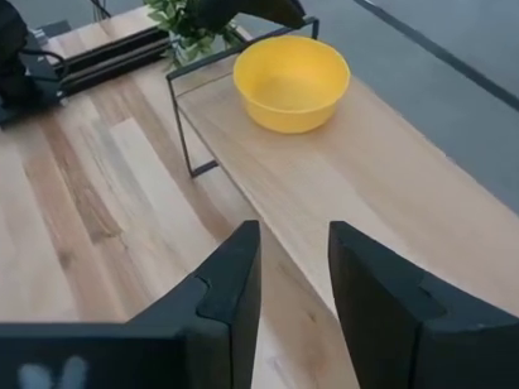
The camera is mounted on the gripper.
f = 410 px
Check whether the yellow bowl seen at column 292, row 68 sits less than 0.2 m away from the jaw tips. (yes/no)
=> No
